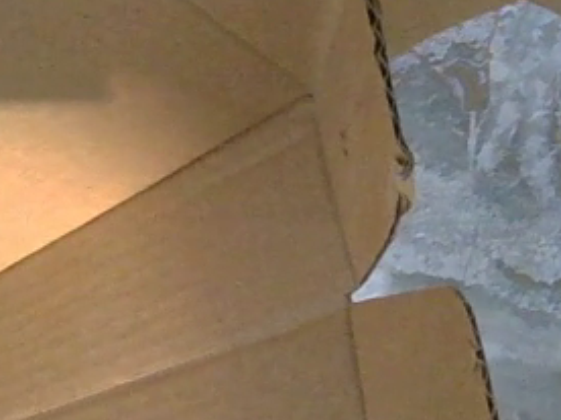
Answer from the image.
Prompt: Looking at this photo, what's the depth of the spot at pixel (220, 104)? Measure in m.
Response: approx. 0.147 m

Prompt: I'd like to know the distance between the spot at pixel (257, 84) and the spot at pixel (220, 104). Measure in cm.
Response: approx. 0.9 cm

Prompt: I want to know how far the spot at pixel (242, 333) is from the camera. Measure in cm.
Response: approx. 14.5 cm

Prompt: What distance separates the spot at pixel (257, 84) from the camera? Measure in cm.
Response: approx. 14.2 cm

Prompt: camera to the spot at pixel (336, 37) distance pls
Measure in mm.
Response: approx. 129 mm

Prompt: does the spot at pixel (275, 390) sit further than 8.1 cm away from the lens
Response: yes

